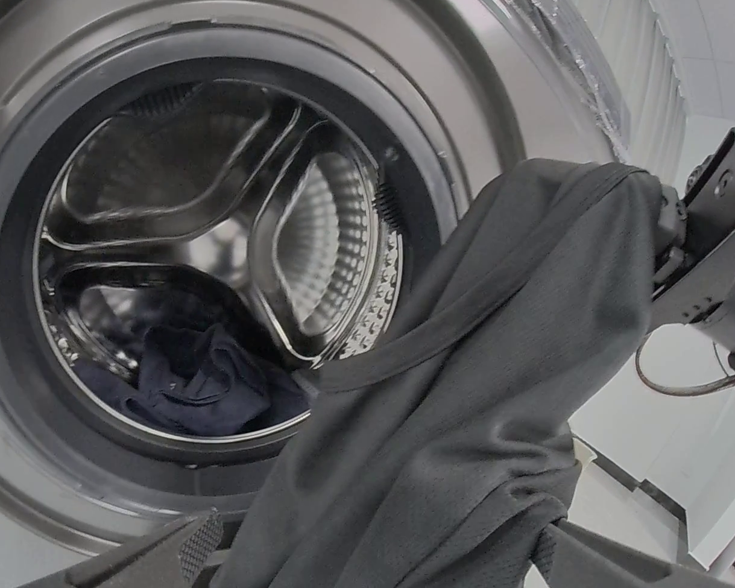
Query: Guess how far the steel drum at (312,230) is from the lens. Not visible? Then just say null.
Result: 486 millimeters
Query: Between the spot at (625,399) and the spot at (186,224), what's the distance?
Result: 2471 millimeters
